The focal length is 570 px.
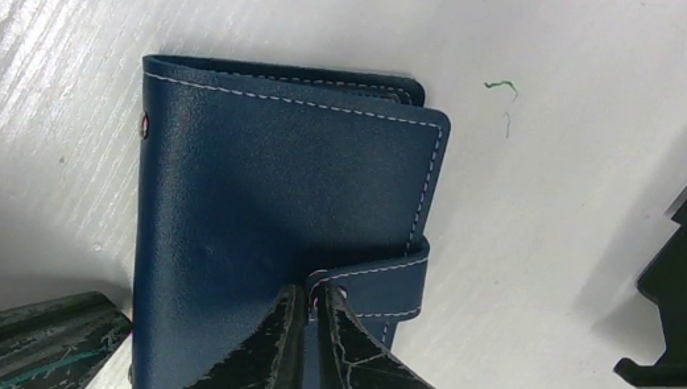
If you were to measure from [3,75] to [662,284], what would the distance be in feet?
0.673

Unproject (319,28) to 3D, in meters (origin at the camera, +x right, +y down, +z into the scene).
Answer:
(-0.006, -0.042, 0.149)

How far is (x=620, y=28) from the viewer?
169mm

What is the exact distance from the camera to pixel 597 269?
7.70 inches

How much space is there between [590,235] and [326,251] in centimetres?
9.2

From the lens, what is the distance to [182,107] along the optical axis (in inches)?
5.33

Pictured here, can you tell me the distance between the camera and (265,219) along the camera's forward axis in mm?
148

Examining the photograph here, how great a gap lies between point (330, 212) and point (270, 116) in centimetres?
3.0

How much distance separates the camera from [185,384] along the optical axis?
159 mm

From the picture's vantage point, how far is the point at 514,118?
0.558 ft

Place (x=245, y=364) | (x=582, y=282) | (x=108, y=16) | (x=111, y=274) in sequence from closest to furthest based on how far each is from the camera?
(x=245, y=364), (x=108, y=16), (x=111, y=274), (x=582, y=282)

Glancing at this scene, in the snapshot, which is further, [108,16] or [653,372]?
[653,372]

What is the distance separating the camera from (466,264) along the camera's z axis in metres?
0.183

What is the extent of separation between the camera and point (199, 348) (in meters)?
0.156

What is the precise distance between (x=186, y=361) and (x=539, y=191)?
11.8 centimetres

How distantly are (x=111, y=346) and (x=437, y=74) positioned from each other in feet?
0.382

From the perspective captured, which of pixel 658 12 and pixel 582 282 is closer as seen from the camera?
pixel 658 12

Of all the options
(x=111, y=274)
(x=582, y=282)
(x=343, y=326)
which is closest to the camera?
(x=343, y=326)

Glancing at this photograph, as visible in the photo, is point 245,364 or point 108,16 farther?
point 108,16

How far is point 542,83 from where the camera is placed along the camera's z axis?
0.169 m

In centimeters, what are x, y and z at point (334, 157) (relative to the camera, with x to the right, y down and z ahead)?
(-0.3, -0.9, 14.8)

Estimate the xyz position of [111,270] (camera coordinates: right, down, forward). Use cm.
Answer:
(-6.5, 2.1, 15.6)

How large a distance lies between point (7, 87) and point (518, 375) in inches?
7.22
